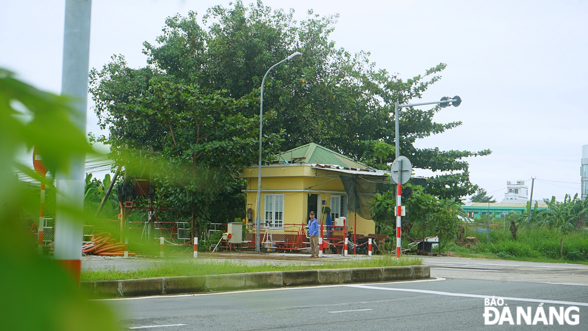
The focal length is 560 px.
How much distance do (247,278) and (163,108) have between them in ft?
40.1

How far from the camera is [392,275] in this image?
40.1 ft

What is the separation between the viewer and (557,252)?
81.2 feet

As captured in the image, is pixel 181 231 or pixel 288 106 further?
pixel 288 106

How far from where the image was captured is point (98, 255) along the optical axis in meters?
1.86

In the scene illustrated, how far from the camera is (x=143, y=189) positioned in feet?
3.67

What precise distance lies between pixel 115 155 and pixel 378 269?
1177 cm

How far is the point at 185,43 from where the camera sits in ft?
94.0

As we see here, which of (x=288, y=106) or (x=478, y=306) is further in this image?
(x=288, y=106)

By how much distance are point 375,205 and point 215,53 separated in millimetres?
11264

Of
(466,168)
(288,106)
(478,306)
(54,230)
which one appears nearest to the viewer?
(54,230)

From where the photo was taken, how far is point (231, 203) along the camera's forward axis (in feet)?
83.2

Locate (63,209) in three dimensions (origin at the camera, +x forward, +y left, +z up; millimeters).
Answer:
(462, 190, -36)

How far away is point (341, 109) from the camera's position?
101 ft

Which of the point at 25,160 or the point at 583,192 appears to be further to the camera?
the point at 583,192

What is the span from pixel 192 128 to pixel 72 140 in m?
20.7

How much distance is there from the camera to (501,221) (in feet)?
157

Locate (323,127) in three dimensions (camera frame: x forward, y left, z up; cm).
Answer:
(2916, -155, 198)

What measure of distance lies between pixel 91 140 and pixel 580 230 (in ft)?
112

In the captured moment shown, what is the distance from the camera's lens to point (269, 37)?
28.0 meters

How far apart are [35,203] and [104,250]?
1.80 feet

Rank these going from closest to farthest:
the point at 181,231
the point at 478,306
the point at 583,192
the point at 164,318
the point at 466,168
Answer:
the point at 164,318, the point at 478,306, the point at 181,231, the point at 466,168, the point at 583,192

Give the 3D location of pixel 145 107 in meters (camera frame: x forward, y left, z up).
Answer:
(21.52, 5.69, 2.21)
